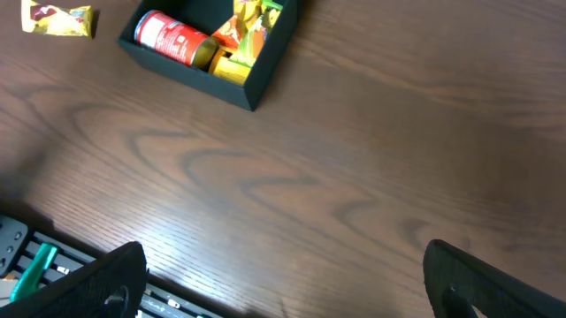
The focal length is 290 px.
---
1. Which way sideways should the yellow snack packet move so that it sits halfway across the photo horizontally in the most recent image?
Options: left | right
right
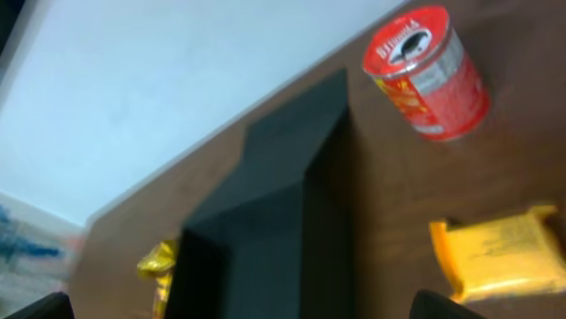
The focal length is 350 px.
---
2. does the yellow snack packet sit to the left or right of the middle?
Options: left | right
right
